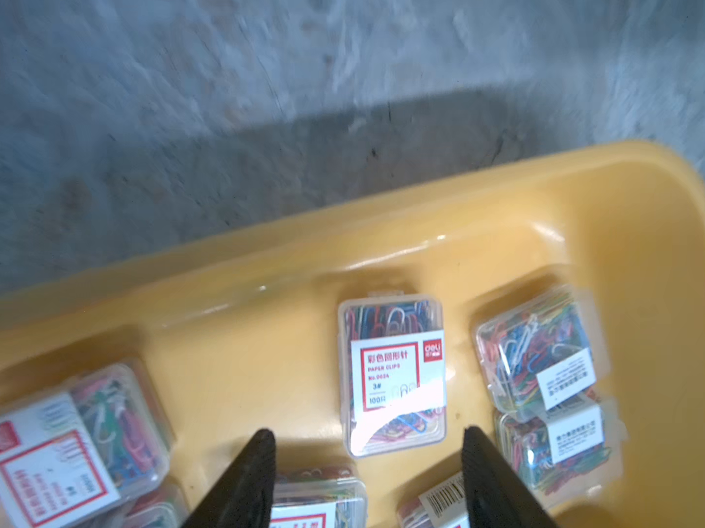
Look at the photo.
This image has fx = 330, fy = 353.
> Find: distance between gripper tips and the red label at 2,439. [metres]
About 0.139 metres
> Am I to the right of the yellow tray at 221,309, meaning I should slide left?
Yep
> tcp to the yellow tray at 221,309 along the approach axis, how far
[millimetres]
About 68 millimetres
